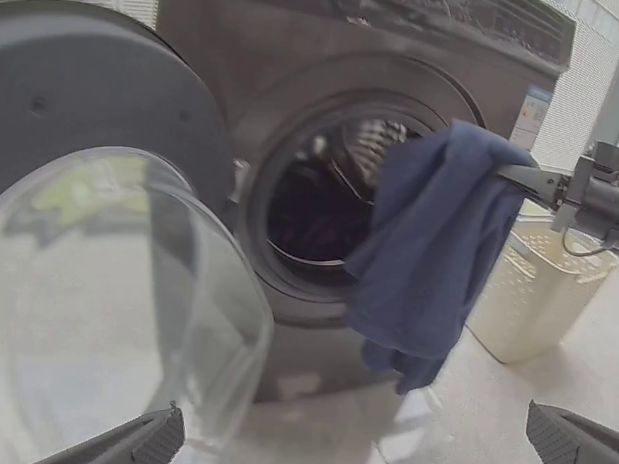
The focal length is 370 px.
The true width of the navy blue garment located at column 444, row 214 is 15.1 centimetres.
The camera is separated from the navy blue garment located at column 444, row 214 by 38.3 centimetres.
